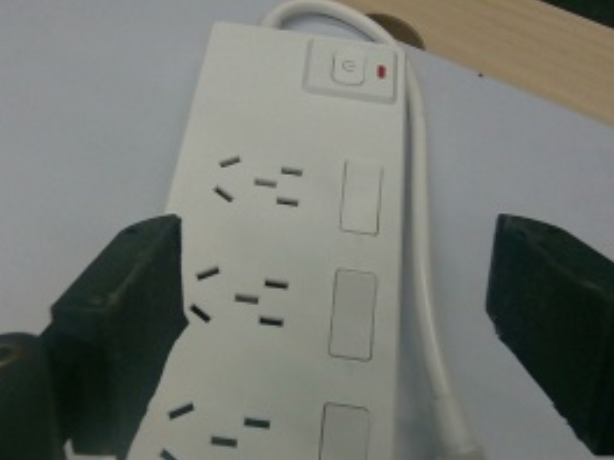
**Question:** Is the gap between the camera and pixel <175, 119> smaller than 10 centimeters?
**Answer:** no

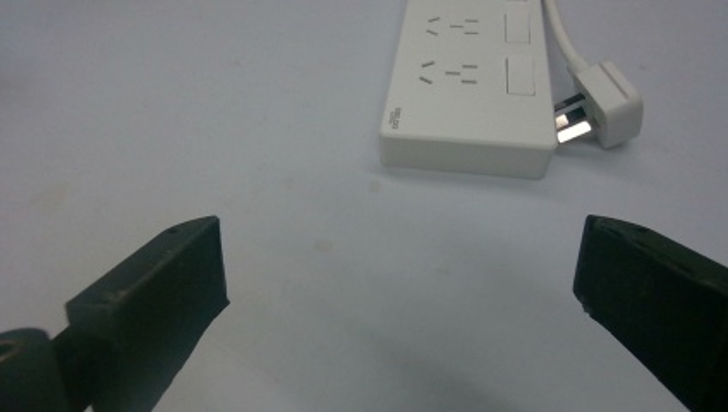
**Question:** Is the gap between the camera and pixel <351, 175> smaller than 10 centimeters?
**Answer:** no

